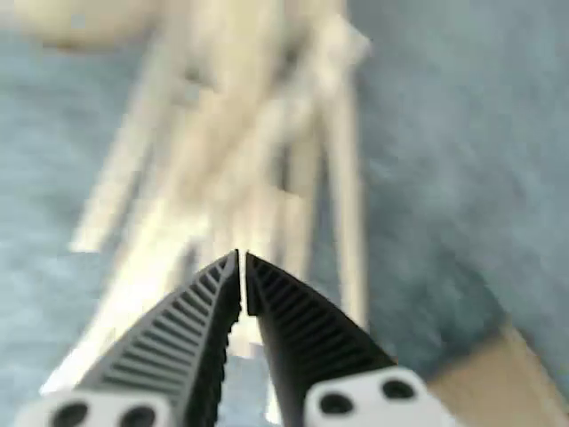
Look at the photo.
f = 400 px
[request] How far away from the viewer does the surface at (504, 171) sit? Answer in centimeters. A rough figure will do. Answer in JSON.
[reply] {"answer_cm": 14}
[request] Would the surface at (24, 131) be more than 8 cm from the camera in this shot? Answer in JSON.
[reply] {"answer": true}
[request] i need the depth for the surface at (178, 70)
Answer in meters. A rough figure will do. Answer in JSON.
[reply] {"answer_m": 0.14}
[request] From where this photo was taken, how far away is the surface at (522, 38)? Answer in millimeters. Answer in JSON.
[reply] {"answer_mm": 133}
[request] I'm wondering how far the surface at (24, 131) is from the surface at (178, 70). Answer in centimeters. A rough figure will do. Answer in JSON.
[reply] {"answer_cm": 6}
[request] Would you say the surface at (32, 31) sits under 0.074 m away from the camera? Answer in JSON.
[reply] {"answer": false}
